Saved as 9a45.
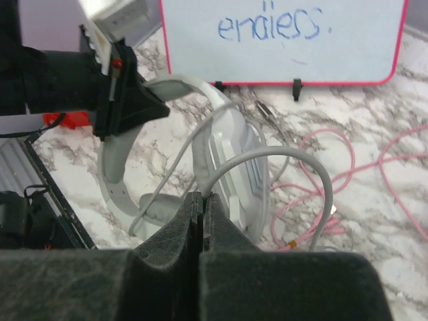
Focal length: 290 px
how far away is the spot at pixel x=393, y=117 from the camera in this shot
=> 49.3cm
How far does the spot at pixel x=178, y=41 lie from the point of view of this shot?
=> 57.6cm
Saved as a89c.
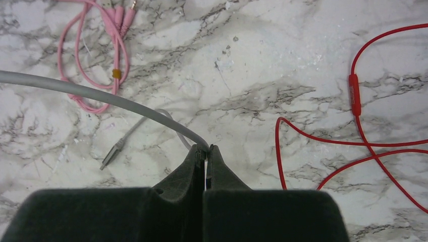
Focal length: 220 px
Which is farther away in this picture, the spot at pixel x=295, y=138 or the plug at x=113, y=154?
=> the plug at x=113, y=154
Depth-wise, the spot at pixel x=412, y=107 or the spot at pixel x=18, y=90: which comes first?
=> the spot at pixel x=412, y=107
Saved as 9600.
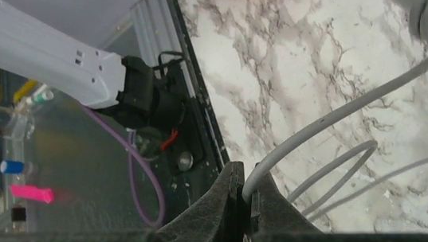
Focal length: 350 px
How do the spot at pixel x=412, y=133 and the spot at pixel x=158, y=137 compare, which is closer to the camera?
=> the spot at pixel x=412, y=133
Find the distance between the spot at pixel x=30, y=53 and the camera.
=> 35.7cm
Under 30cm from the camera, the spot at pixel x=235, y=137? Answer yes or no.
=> no
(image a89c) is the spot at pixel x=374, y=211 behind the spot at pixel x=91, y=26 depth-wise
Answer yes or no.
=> no
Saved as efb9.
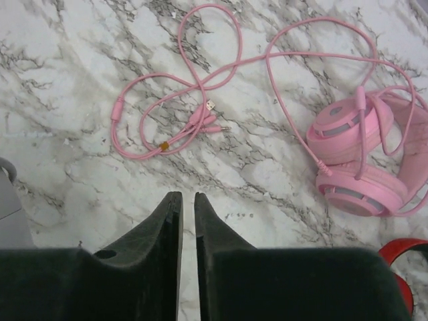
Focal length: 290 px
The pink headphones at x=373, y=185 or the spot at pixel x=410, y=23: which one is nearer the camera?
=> the pink headphones at x=373, y=185
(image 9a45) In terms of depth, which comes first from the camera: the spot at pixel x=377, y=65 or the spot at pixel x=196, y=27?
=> the spot at pixel x=377, y=65
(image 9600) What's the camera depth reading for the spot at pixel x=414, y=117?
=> 35.7cm
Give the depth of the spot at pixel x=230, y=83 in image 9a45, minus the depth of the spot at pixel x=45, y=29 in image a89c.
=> 27.9cm
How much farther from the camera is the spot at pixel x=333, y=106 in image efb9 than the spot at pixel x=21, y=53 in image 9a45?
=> 17.5cm
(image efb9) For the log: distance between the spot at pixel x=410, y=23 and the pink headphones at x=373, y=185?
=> 31.7cm
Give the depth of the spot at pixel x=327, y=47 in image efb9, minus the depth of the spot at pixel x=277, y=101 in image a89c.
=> 20.3cm
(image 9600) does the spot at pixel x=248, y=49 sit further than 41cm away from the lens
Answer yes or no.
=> yes
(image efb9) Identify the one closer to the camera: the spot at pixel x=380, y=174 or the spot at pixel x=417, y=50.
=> the spot at pixel x=380, y=174
